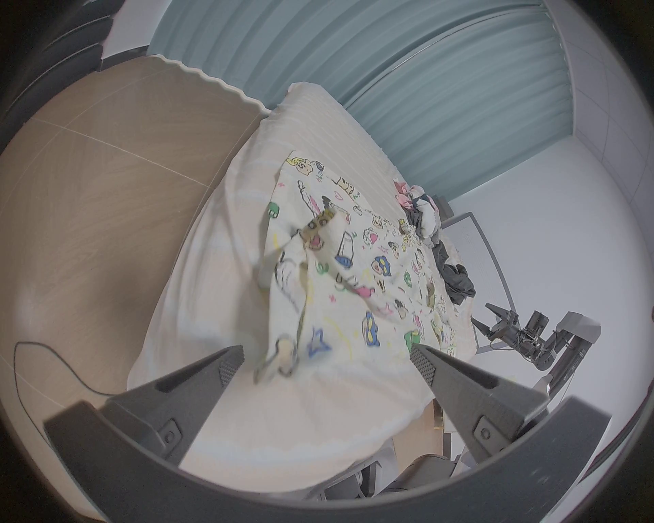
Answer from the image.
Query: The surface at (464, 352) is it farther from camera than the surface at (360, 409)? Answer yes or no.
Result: Yes.
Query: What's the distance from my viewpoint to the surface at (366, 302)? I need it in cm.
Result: 19.1
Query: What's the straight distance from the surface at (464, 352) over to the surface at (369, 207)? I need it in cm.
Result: 89.1
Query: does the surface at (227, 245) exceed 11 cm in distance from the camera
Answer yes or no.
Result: Yes.
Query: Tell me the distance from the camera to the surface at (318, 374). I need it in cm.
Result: 13.7
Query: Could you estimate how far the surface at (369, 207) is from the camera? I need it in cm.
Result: 38.5
